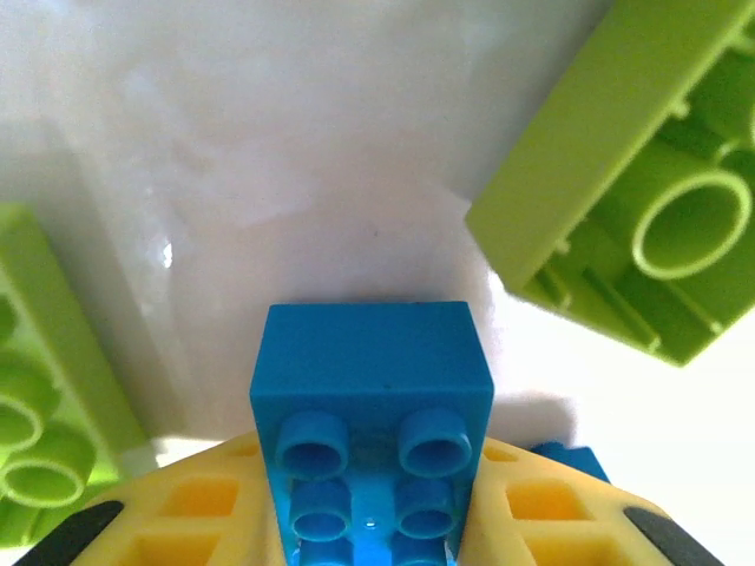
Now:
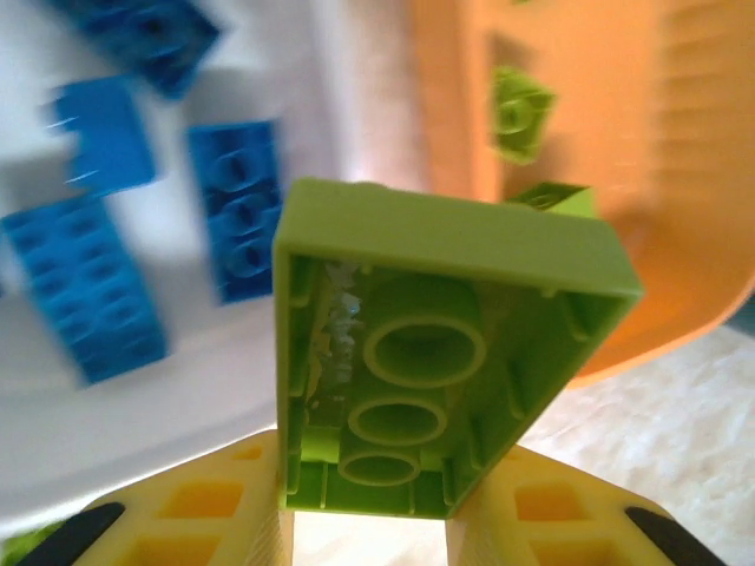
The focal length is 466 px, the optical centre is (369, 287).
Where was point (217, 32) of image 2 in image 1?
out of view
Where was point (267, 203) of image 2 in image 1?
out of view
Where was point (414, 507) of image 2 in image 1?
moved
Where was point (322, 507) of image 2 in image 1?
moved
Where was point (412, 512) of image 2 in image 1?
moved
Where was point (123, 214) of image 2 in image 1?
out of view
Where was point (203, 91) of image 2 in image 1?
out of view
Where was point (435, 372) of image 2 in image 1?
moved
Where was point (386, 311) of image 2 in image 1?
moved
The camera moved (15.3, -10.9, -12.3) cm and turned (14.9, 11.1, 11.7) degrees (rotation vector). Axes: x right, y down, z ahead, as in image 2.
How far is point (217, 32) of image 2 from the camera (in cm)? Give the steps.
Same point in image 1: out of view, so can't triangulate
Depth ≈ 15.5 cm
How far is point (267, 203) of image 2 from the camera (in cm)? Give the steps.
Same point in image 1: out of view, so can't triangulate
Depth ≈ 17.0 cm
